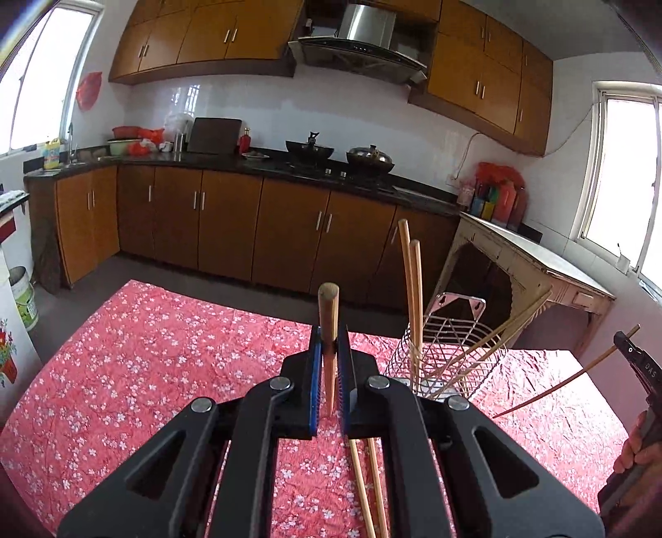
how much deeper in the frame is the point at (403, 178) than the point at (279, 302)
a. 0.47m
b. 0.29m
=> b. 0.29m
Given the point at (464, 214) and the point at (293, 89), return the one closer to the camera.
a. the point at (293, 89)
b. the point at (464, 214)
=> b. the point at (464, 214)
what depth is the point at (507, 157) at
a. 1.04m
b. 1.70m
c. 0.64m
d. 0.39m
=> b. 1.70m
The point at (246, 132) and the point at (468, 71): which of them is farther from the lens?
a. the point at (468, 71)
b. the point at (246, 132)
=> b. the point at (246, 132)
